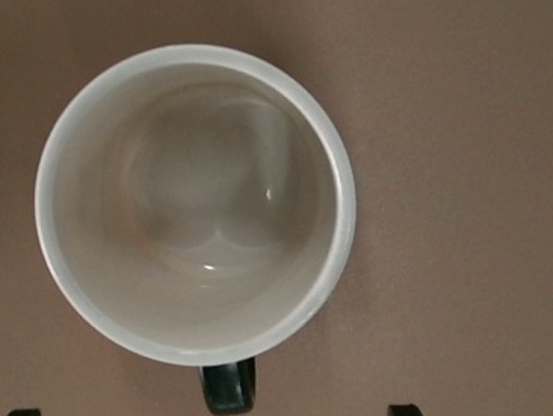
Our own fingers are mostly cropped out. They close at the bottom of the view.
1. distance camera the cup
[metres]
0.256
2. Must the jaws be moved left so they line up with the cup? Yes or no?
Yes
